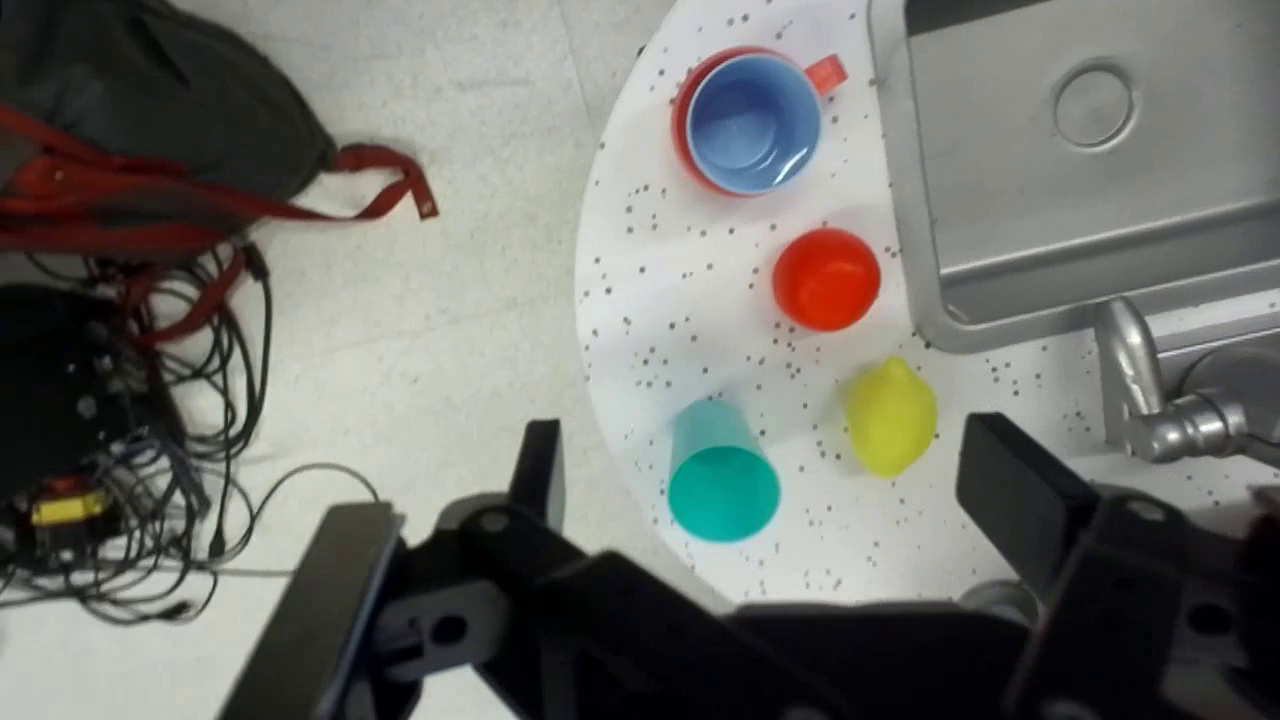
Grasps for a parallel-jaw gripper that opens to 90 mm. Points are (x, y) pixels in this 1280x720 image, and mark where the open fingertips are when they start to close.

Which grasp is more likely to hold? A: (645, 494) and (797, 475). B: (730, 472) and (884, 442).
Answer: A

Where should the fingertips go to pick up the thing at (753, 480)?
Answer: [[643, 478], [794, 457]]

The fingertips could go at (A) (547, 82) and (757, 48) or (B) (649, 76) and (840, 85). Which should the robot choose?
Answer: B

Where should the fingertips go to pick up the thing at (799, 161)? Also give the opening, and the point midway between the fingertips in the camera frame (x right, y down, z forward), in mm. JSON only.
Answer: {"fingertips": [[717, 28], [768, 213]], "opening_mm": 78, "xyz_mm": [44, -98, 306]}

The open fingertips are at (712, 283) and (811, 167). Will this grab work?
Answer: No

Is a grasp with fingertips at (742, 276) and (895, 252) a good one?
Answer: Yes

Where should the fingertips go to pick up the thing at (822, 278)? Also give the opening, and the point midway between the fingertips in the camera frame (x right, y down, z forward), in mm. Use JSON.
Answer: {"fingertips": [[771, 331], [871, 218]], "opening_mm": 67, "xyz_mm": [83, -38, 335]}

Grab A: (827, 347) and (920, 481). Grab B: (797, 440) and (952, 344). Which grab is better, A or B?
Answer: A

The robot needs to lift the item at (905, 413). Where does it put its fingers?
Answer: [[815, 421], [952, 394]]

